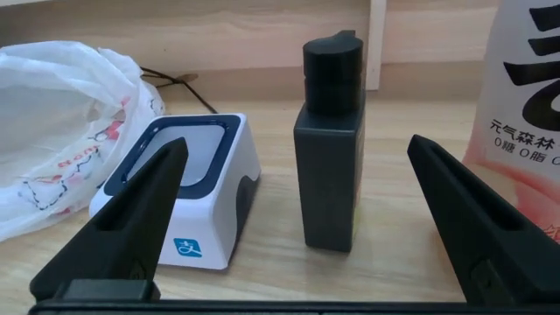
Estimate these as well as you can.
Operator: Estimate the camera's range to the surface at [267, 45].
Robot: 499 mm
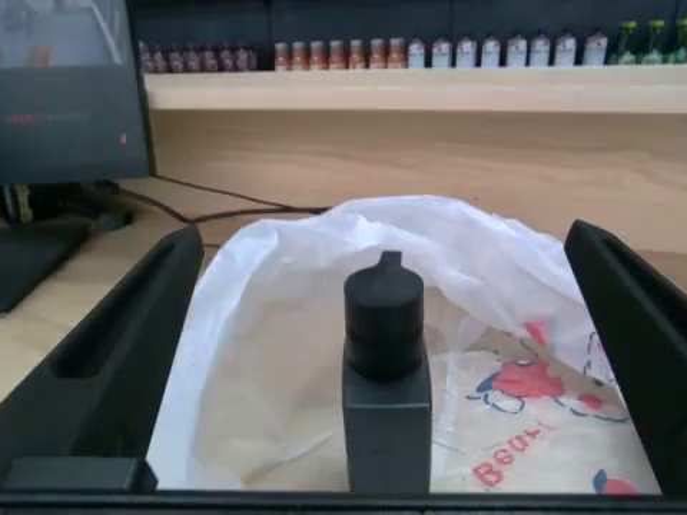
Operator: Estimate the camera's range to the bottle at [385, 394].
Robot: 170 mm
